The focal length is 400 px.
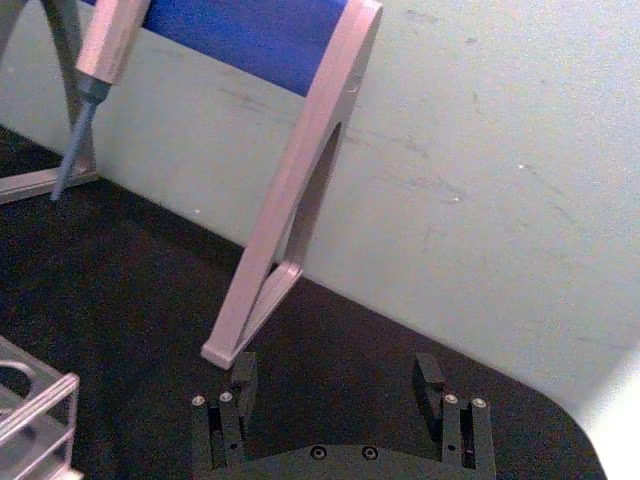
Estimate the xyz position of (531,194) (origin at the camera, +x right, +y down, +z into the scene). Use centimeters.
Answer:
(19.8, -4.3, 36.3)

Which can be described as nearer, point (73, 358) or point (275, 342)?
point (73, 358)

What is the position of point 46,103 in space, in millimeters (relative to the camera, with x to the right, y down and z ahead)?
(-342, -173, 492)

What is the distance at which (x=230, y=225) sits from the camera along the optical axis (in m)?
0.474

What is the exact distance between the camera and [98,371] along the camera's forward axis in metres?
0.266

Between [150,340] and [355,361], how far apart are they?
179 millimetres

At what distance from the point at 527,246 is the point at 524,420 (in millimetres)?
167

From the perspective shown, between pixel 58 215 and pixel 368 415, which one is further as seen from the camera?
pixel 58 215

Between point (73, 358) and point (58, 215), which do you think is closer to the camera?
point (73, 358)

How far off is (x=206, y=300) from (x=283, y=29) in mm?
236

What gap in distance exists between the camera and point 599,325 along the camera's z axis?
386mm

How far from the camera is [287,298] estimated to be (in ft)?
1.346

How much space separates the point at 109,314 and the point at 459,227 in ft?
1.066

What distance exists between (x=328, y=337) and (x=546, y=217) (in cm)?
23.5

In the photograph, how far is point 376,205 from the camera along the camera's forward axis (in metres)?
0.409

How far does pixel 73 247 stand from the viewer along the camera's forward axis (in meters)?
0.361

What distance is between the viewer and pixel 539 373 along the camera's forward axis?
41.9 centimetres

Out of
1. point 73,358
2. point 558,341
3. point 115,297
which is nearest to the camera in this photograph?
point 73,358

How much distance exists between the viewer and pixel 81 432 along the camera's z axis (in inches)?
9.05

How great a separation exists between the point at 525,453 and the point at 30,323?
0.409 metres

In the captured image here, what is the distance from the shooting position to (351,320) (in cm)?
41.6

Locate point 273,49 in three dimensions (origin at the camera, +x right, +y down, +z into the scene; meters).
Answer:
(-0.030, -0.130, 0.267)

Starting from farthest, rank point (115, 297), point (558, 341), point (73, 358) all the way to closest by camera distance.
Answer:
point (558, 341) → point (115, 297) → point (73, 358)
